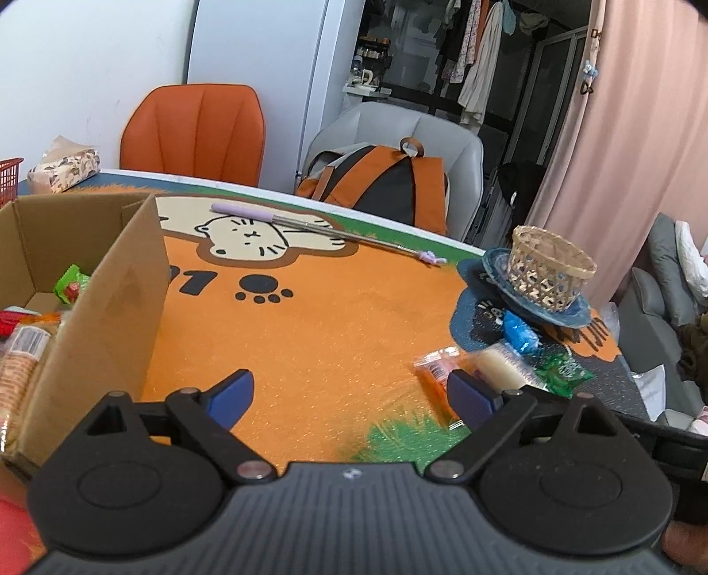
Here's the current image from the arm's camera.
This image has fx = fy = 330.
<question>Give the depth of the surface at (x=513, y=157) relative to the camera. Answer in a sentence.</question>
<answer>The distance from the camera to the surface at (x=513, y=157) comes out to 260.0 centimetres.</answer>
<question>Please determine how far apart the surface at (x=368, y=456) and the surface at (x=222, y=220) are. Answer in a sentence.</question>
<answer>Taking depth into account, the surface at (x=368, y=456) and the surface at (x=222, y=220) are 33.3 centimetres apart.</answer>
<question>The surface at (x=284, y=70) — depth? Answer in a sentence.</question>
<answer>The depth at the surface at (x=284, y=70) is 85.6 centimetres.</answer>
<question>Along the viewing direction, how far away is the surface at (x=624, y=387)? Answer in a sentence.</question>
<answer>Looking through the camera, the surface at (x=624, y=387) is about 27.7 centimetres away.</answer>
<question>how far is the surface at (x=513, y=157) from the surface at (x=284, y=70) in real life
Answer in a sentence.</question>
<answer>The surface at (x=284, y=70) and the surface at (x=513, y=157) sit about 251.0 centimetres from each other.</answer>
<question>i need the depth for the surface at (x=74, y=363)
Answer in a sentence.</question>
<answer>The distance between the lens and the surface at (x=74, y=363) is 9.6 centimetres.</answer>
